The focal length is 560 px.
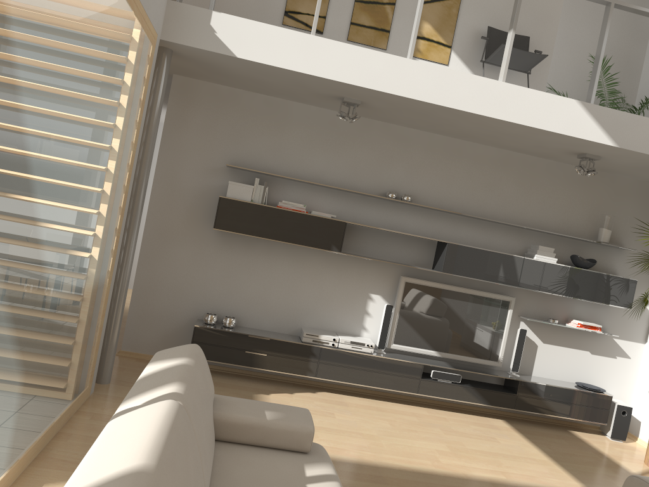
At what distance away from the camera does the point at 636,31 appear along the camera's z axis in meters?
7.03

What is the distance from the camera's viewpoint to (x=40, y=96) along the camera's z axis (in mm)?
2255

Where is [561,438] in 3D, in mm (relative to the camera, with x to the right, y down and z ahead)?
(2301, 1894, 5463)

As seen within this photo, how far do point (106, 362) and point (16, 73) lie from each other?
296 centimetres

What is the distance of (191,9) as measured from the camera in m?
4.21

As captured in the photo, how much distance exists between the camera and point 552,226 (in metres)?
5.85

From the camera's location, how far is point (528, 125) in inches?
181

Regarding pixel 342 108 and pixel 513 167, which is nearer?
pixel 342 108

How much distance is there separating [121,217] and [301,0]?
9.21 feet

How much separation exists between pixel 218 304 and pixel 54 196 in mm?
2940

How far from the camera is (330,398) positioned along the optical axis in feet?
17.3

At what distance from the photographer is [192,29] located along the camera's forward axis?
4222 millimetres

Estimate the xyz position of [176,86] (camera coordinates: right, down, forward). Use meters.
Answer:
(-1.39, -1.47, 5.28)

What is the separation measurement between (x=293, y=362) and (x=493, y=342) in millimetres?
2068

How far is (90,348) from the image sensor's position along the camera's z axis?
154 inches

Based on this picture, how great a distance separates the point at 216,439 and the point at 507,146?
4.11 meters

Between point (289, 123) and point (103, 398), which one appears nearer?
point (103, 398)

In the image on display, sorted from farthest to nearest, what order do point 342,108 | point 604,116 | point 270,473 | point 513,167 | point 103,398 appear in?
point 513,167, point 342,108, point 604,116, point 103,398, point 270,473

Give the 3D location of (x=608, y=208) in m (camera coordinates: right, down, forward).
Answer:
(2.99, -0.36, 5.92)

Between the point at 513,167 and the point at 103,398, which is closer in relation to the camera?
the point at 103,398

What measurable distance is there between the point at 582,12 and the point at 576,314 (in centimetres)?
376

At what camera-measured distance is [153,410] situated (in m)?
1.91

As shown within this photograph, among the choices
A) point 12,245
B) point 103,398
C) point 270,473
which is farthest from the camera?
point 103,398
